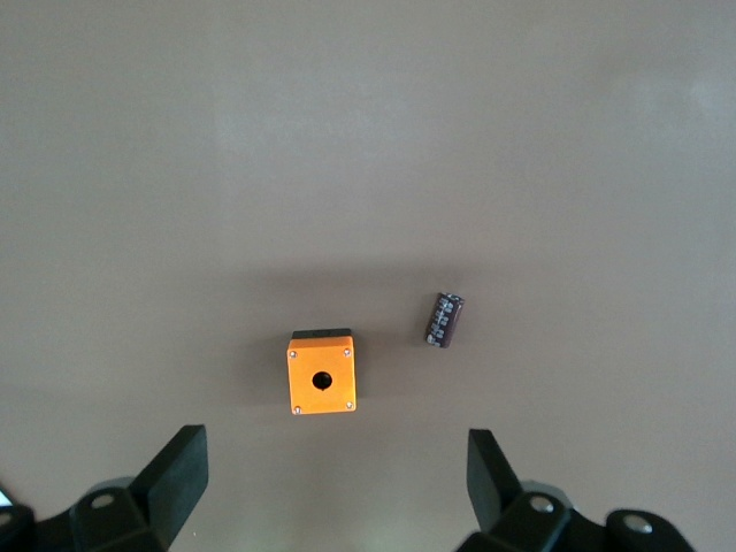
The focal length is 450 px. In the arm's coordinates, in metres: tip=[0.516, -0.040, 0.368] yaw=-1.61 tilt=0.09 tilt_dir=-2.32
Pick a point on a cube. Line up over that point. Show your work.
Cube: at (320, 373)
Spot straight below the gripper: (337, 275)
Gap right in the picture ≈ -0.022 m
Gap up in the picture ≈ -0.103 m
Picture right, in the arm's axes = (cos(yaw), sin(yaw)) = (cos(-1.61), sin(-1.61)) = (-0.039, -0.999)
Picture up, in the arm's axes = (-sin(yaw), cos(yaw)) = (0.999, -0.039)
Move = gap right × picture right + gap up × picture up = -0.022 × (-0.039, -0.999) + (-0.103) × (0.999, -0.039) = (-0.102, 0.026) m
Target = tip + move = (0.516, -0.040) + (-0.102, 0.026) = (0.414, -0.014) m
Length of the move = √((-0.102)² + 0.026²) = 0.105 m
Lined up already (within 0.02 m)? 0.105 ≥ 0.02, so no
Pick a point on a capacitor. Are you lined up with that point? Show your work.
Capacitor: at (445, 319)
Spot straight below the gripper: (337, 275)
Gap right in the picture ≈ 0.124 m
Gap up in the picture ≈ -0.051 m
Picture right, in the arm's axes = (cos(yaw), sin(yaw)) = (cos(-1.61), sin(-1.61)) = (-0.039, -0.999)
Picture up, in the arm's axes = (-sin(yaw), cos(yaw)) = (0.999, -0.039)
Move = gap right × picture right + gap up × picture up = 0.124 × (-0.039, -0.999) + (-0.051) × (0.999, -0.039) = (-0.056, -0.122) m
Target = tip + move = (0.516, -0.040) + (-0.056, -0.122) = (0.460, -0.162) m
Length of the move = √((-0.056)² + (-0.122)²) = 0.134 m
Lined up (within 0.02 m)? 0.134 ≥ 0.02, so no
